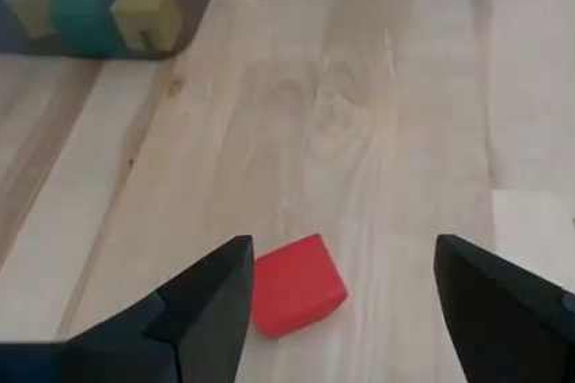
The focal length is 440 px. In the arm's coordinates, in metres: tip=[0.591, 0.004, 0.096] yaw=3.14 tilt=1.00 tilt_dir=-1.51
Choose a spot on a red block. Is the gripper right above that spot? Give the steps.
Red block: pixel (298, 289)
Spot straight below the gripper: (349, 351)
Offset right in the picture ≈ -0.018 m
Offset up in the picture ≈ 0.019 m
Picture right, in the arm's axes = (cos(yaw), sin(yaw)) = (cos(3.14), sin(3.14)) = (-1.000, 0.002)
Picture up, in the arm's axes = (-sin(yaw), cos(yaw)) = (-0.002, -1.000)
Move = offset right * picture right + offset up * picture up = -0.018 * (-1.000, 0.002) + 0.019 * (-0.002, -1.000) = (0.018, -0.019) m
New position = tip + move = (0.591, 0.004) + (0.018, -0.019) = (0.609, -0.015) m
Distance to move = sqrt(0.018^2 + (-0.019)^2) = 0.026 m
Lined up (within 0.02 m)? 0.026 >= 0.02, so no
